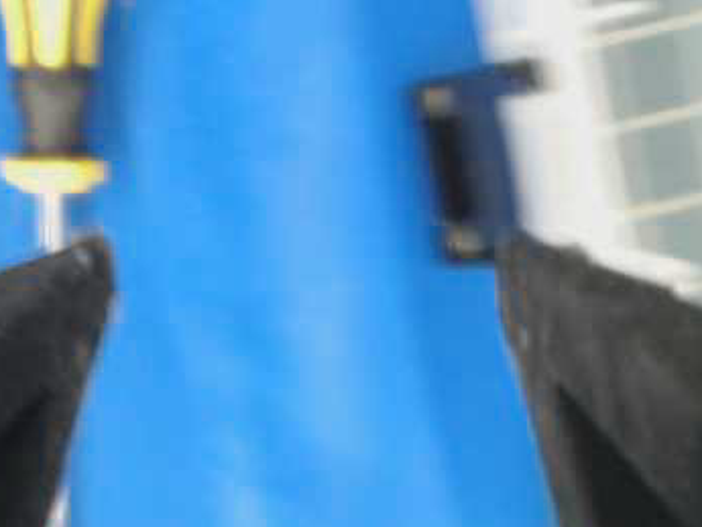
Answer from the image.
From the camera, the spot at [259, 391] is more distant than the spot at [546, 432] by 7.8 in.
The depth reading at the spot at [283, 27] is 13.3 in.
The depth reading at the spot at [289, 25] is 13.3 in.
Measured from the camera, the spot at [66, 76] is 12.3 in away.
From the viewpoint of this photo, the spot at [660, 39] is 14.0 in away.
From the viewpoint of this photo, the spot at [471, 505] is 14.1 in away.
